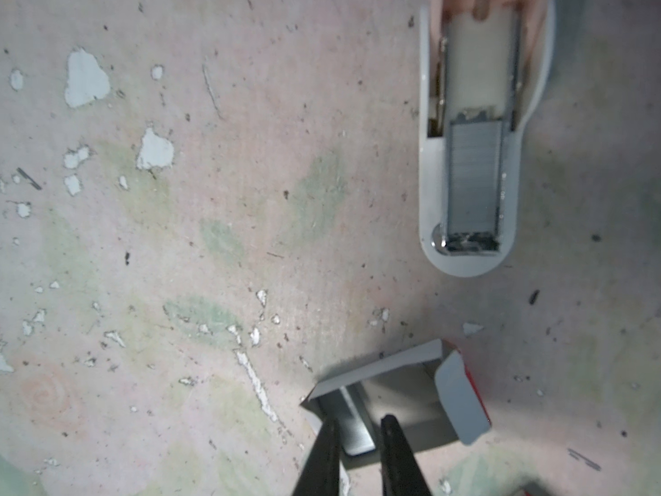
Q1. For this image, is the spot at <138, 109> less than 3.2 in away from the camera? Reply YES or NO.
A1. NO

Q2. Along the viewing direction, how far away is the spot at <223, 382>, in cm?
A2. That's 13.1 cm.

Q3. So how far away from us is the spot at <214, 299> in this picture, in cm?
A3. About 12.4 cm.

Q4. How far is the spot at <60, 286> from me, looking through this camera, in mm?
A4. 145 mm or so.

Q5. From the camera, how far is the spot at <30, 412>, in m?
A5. Roughly 0.167 m from the viewpoint.

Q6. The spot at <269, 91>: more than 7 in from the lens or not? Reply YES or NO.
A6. NO

